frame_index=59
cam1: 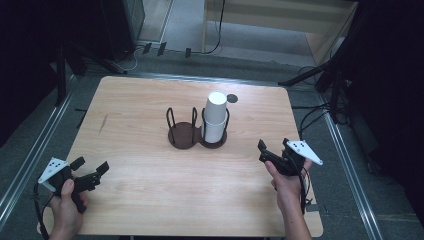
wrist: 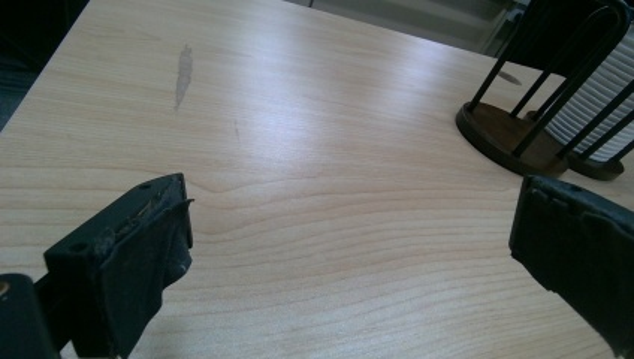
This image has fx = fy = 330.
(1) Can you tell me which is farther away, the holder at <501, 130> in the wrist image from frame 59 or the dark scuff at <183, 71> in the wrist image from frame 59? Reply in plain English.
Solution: Ranking the holder at <501, 130> in the wrist image from frame 59 and the dark scuff at <183, 71> in the wrist image from frame 59 by depth, the farther comes out as the holder.
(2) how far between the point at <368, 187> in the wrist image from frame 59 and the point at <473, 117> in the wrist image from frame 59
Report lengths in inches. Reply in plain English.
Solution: Straight-line distance, the point at <368, 187> in the wrist image from frame 59 to the point at <473, 117> in the wrist image from frame 59: 6.7 inches.
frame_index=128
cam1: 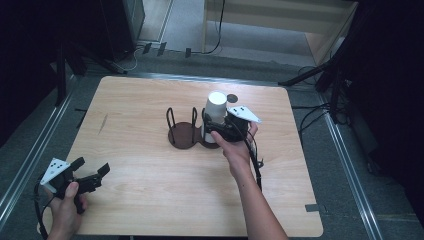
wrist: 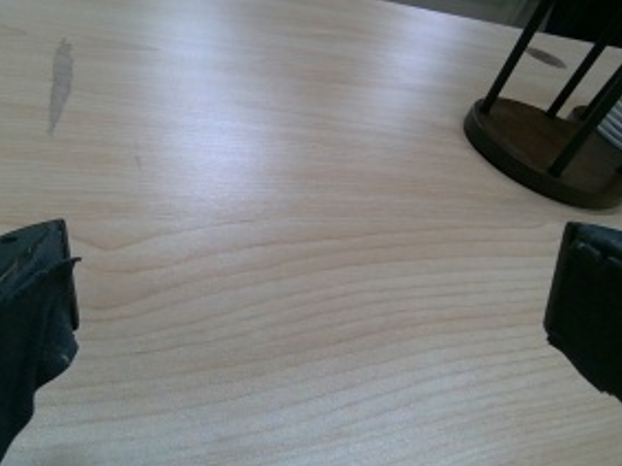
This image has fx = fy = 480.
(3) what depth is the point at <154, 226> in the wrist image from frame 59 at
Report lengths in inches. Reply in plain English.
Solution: The point at <154, 226> in the wrist image from frame 59 sits 2.7 inches from the camera.
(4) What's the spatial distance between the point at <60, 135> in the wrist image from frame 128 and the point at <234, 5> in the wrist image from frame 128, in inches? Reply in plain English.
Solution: The 3D distance between the point at <60, 135> in the wrist image from frame 128 and the point at <234, 5> in the wrist image from frame 128 comes to 9.0 inches.
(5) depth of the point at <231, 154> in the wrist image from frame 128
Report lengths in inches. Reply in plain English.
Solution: The distance from the camera to the point at <231, 154> in the wrist image from frame 128 is 8.8 inches.
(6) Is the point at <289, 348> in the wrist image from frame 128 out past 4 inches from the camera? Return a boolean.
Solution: True
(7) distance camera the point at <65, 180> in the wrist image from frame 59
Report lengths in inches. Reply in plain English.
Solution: The camera's distance to the point at <65, 180> in the wrist image from frame 59 comes out to 5.5 inches.
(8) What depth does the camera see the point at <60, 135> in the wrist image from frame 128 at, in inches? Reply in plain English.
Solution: The point at <60, 135> in the wrist image from frame 128 appears at a camera distance of 7.6 inches.
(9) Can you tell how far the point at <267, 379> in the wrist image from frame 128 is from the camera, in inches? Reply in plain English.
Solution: The point at <267, 379> in the wrist image from frame 128 lies at roughly 5.7 inches from the camera.
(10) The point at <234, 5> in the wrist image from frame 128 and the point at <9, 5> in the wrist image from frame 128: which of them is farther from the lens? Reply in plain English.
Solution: From the camera's viewpoint, the farther of the point at <234, 5> in the wrist image from frame 128 and the point at <9, 5> in the wrist image from frame 128 is the point at <234, 5> in the wrist image from frame 128.
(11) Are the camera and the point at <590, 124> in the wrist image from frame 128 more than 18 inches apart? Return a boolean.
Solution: False
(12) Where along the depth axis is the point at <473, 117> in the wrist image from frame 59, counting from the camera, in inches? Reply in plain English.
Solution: The camera's distance to the point at <473, 117> in the wrist image from frame 59 comes out to 12.1 inches.
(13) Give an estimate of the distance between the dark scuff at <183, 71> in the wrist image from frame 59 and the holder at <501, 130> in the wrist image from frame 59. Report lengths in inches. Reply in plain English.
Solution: Measured in 3D, the distance from the dark scuff at <183, 71> in the wrist image from frame 59 to the holder at <501, 130> in the wrist image from frame 59 is 11.1 inches.
